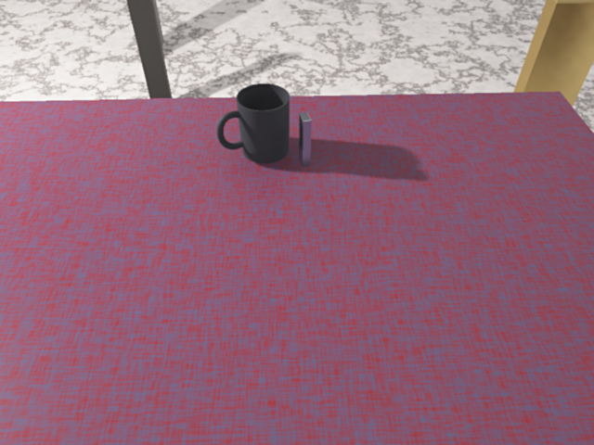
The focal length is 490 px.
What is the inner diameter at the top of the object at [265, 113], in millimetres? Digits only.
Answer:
73
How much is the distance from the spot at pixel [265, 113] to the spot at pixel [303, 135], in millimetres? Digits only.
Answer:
61
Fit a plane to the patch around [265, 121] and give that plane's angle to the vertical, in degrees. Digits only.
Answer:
1
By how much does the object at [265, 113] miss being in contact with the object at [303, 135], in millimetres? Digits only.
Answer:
20
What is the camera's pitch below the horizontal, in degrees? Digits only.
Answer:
45
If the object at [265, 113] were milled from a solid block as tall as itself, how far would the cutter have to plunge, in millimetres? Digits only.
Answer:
89
